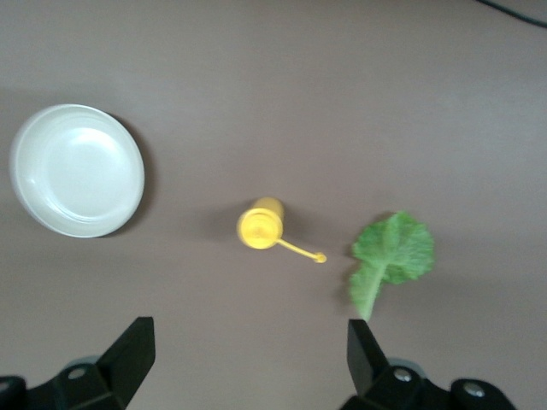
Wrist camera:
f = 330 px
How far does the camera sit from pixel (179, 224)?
Maybe 52.1cm.
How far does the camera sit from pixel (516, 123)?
Maybe 47.6cm.
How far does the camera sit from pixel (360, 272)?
Maybe 49.8cm.
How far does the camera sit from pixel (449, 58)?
Maybe 46.7cm.
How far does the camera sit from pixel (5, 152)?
Maybe 51.7cm.
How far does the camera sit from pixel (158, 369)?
Maybe 56.2cm.
